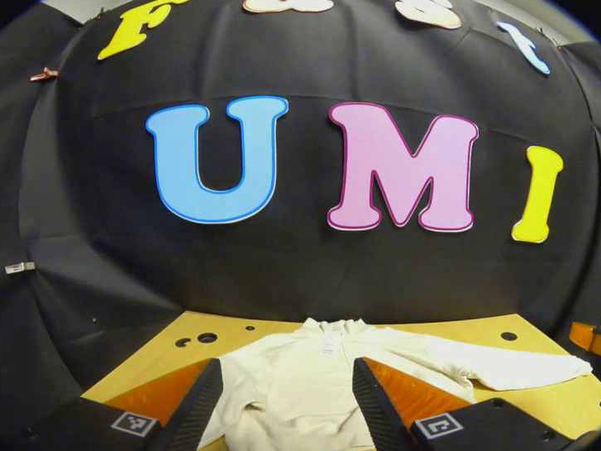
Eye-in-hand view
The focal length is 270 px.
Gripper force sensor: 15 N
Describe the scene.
A cream long-sleeved garment lies spread out on a pale wooden surface, with the two orange and black gripper fingers in front of it. Behind it hangs a black backdrop decorated with large colorful letters, including a blue U, a pink M and a yellow I. More letters are partly cut off along the top.
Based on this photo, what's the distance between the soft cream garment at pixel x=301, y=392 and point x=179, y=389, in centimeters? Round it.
42 cm
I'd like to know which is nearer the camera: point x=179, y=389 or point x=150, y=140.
point x=179, y=389
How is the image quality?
The image is bright and fairly clear, with strong wide-angle distortion.
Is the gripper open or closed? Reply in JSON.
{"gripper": "open"}
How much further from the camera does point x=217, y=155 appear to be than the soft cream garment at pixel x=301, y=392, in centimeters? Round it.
13 cm
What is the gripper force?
The gripper force sensor reads 15 N.
